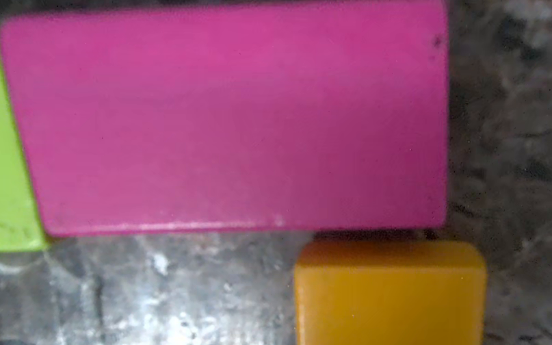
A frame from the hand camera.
(1) Please tell me the depth of the pink block at pixel (223, 116) as seen from the camera.
Solution: 6.9 cm
(2) how far is it pixel (162, 44) to the pink block at pixel (223, 116)
Solution: 1.1 cm
(3) How far off is pixel (198, 242) from whoever took this picture?
Solution: 8.9 cm
(4) what's the real distance pixel (365, 243) to pixel (428, 85)
Solution: 2.5 cm
(5) Please report the distance between the lens and pixel (365, 243).
Solution: 7.3 cm
(6) How far is pixel (414, 187) from where the picture was taken?
Solution: 6.4 cm
